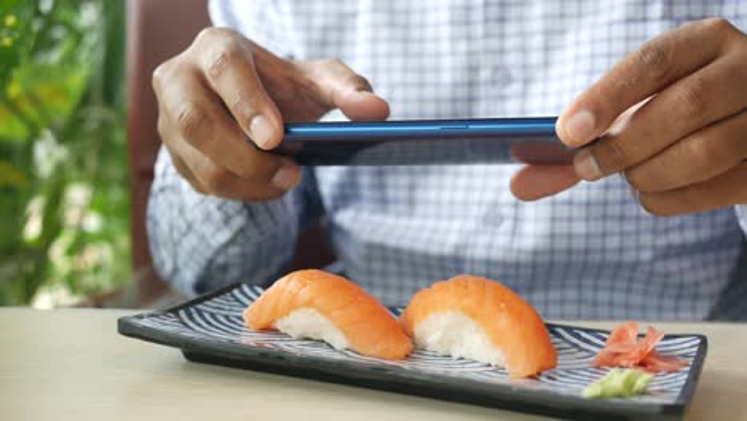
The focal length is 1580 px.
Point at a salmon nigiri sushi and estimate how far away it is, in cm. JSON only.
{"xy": [329, 314], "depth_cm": 72.2}
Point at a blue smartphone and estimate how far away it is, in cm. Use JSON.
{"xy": [425, 142], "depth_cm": 75.5}
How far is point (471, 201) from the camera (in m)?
1.050
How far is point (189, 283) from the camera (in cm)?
108.9
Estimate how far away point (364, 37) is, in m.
1.079
